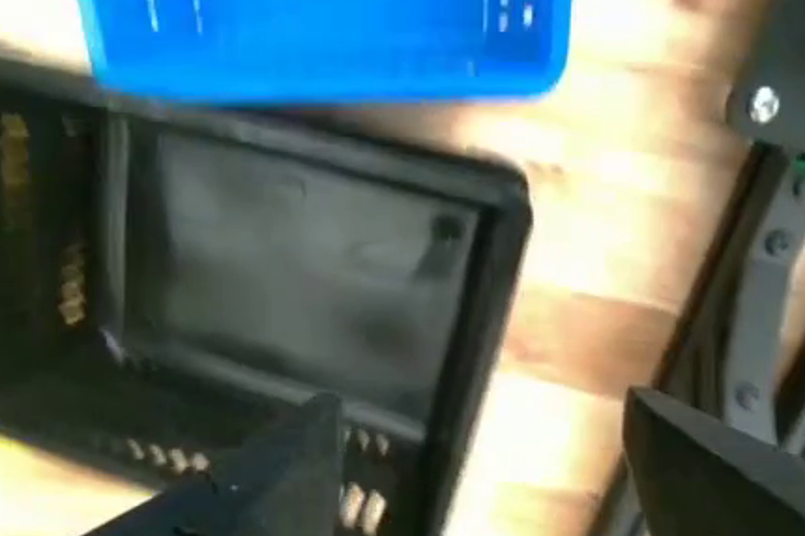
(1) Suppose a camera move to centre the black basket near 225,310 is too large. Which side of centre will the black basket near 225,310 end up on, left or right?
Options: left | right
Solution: right
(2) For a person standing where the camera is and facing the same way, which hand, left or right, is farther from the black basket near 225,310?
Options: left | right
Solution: right
